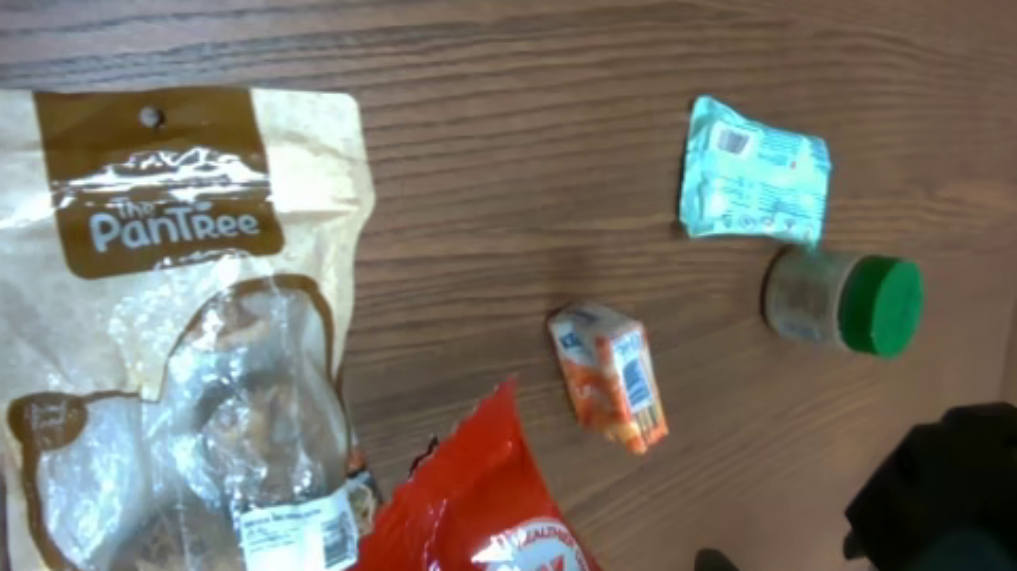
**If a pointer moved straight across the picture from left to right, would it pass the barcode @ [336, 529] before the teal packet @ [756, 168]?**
yes

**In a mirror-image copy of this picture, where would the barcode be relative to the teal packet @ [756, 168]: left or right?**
right

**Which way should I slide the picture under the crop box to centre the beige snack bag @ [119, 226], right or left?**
right

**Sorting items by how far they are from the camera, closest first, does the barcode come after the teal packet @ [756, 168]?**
no

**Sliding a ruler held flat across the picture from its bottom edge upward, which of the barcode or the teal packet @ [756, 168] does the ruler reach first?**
the barcode

